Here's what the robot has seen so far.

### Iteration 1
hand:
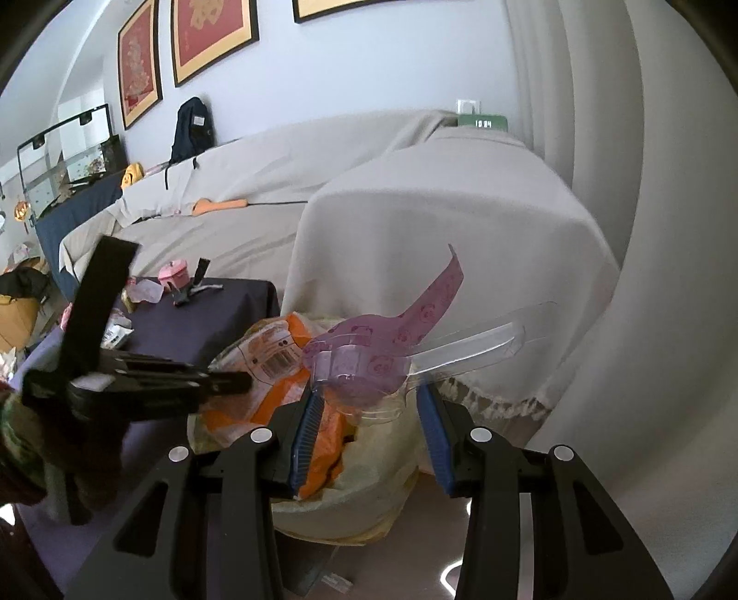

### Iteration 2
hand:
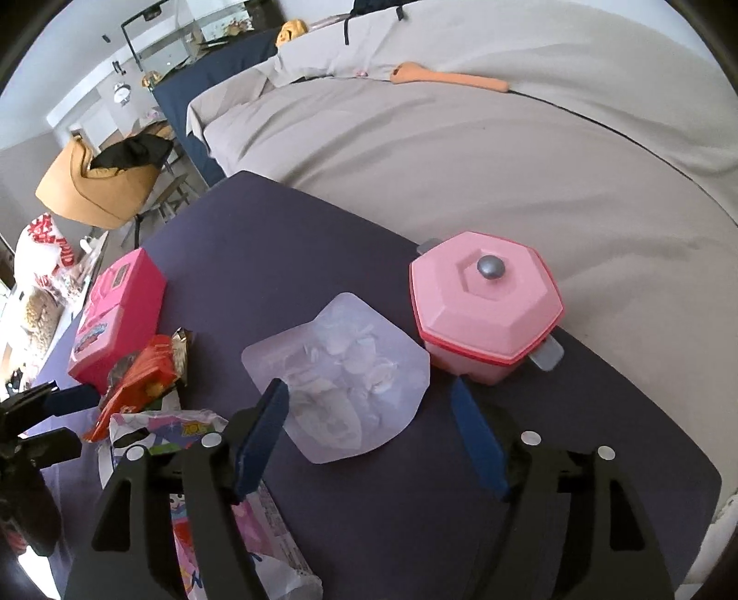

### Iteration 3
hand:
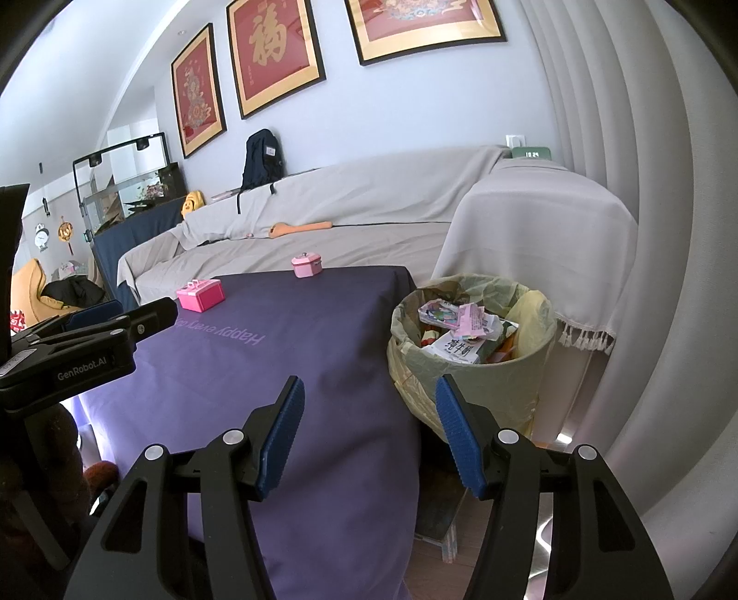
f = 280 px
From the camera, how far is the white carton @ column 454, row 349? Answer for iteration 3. 343 millimeters
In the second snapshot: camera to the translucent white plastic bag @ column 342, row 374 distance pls 130 millimeters
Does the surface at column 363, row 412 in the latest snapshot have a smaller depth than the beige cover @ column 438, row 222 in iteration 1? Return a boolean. false
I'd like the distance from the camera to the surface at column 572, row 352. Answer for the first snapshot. 222 millimeters
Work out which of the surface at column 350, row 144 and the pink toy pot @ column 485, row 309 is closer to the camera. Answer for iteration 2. the pink toy pot @ column 485, row 309
